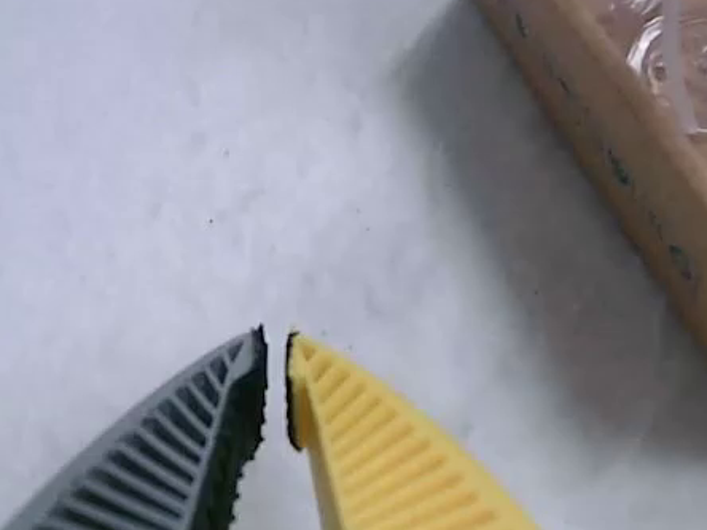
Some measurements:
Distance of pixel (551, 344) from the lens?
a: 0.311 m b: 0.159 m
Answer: b: 0.159 m
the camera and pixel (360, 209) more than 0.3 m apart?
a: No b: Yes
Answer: a: No
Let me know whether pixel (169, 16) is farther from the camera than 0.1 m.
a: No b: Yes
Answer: b: Yes
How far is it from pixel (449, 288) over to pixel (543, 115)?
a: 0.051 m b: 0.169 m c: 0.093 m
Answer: a: 0.051 m
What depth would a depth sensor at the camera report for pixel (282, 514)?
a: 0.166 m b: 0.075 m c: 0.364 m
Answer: a: 0.166 m
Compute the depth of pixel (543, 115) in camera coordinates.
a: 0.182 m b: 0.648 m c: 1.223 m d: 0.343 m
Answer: a: 0.182 m
